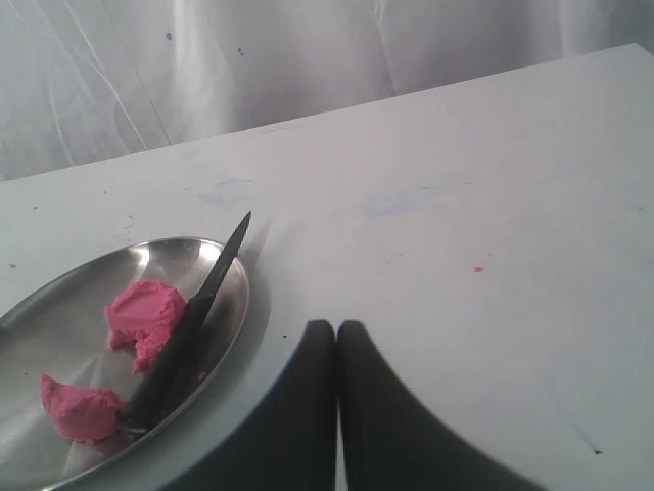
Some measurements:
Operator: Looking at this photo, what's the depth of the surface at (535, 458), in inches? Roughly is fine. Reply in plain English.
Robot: The distance between the lens and the surface at (535, 458) is 11 in.
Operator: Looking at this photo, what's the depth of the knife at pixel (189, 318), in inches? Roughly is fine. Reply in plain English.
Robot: The distance between the lens and the knife at pixel (189, 318) is 16 in.
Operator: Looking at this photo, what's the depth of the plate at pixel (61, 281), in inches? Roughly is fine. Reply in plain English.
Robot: The distance between the lens and the plate at pixel (61, 281) is 19 in.
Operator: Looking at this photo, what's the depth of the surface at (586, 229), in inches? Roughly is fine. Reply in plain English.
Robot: The distance between the lens and the surface at (586, 229) is 16 in.
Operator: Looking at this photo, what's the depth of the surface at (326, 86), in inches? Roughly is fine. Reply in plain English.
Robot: The distance between the lens and the surface at (326, 86) is 30 in.
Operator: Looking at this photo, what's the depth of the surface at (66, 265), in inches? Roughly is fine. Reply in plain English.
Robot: The distance between the lens and the surface at (66, 265) is 22 in.
